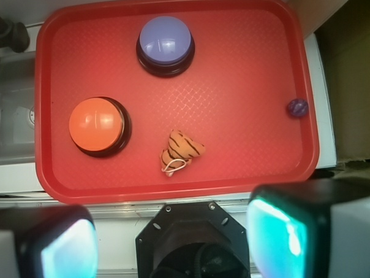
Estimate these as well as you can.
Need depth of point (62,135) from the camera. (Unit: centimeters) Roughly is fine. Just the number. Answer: 32
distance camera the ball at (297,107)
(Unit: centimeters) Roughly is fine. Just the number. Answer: 33
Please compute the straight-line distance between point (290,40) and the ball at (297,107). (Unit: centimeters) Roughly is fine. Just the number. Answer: 13
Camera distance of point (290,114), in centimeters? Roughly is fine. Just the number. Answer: 35
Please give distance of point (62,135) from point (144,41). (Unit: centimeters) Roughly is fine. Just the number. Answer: 20
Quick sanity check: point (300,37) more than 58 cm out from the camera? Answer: No.
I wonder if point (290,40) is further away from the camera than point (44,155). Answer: Yes.
